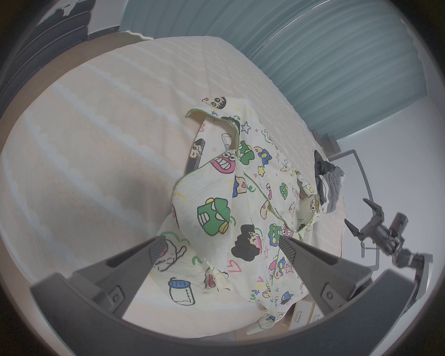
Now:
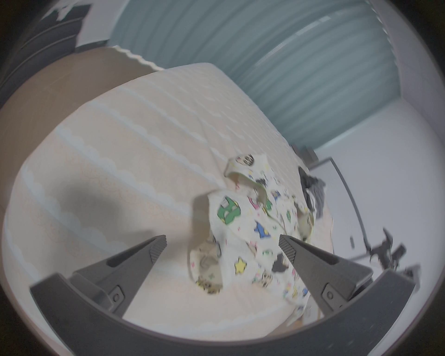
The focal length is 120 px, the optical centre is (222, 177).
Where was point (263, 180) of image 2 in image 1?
[233, 119]
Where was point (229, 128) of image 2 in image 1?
[214, 82]
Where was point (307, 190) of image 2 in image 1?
[321, 176]
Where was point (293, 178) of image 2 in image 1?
[305, 158]
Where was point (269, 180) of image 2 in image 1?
[252, 130]
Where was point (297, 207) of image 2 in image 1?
[300, 186]
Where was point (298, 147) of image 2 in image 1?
[319, 134]
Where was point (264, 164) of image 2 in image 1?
[243, 111]
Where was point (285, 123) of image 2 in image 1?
[305, 105]
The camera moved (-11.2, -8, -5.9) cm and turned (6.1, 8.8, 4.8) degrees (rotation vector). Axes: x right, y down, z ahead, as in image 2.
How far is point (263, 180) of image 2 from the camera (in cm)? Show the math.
Match in image 1: (233, 119)
Lens distortion: small
Without the rotation = (233, 119) rotated by (-6.1, -8.8, -4.8) degrees = (210, 134)
Disparity in x = 210 − 263 = -53 px
Pixels from centre = 210 − 222 = -12 px
Depth = (focal length × move right − pixels from centre × move ahead) / disparity = (120 × (-11.2) − (-12) × (-5.9)) / (-53) = (-1344 − 70.8) / (-53) = -1414.8 / (-53) = 26.7 cm
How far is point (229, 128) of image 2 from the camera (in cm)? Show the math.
Match in image 1: (214, 82)
Lens distortion: too large to triangulate
Depth by eye ≈ 36.7 cm
